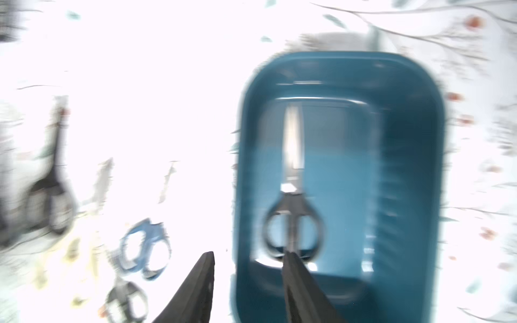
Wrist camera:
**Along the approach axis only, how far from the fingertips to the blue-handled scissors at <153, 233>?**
11.0 centimeters.

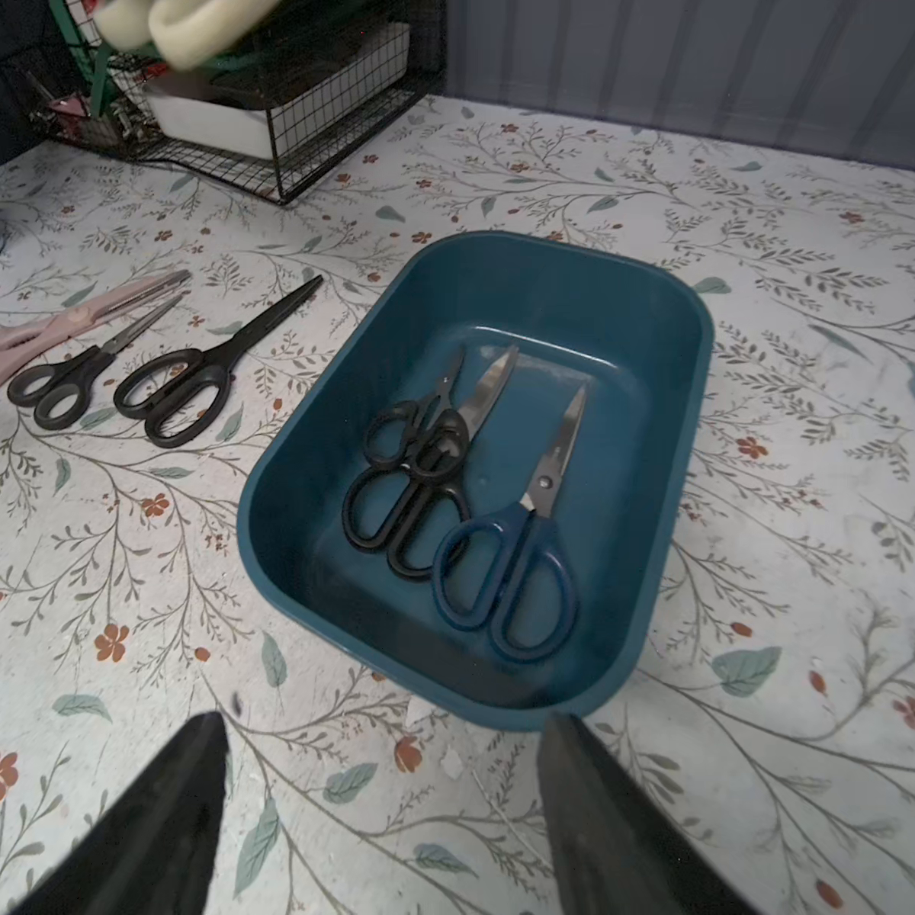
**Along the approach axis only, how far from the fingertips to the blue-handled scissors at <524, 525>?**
15.4 centimeters.

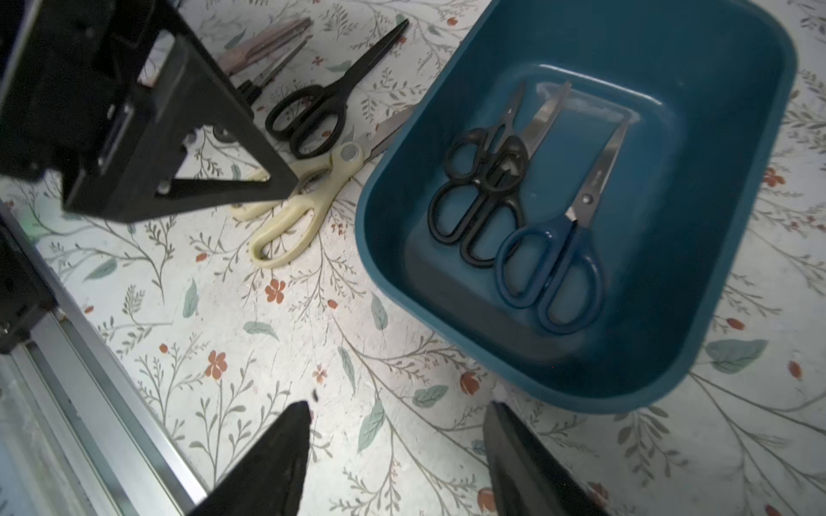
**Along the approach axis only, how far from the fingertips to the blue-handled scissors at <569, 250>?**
10.6 centimeters.

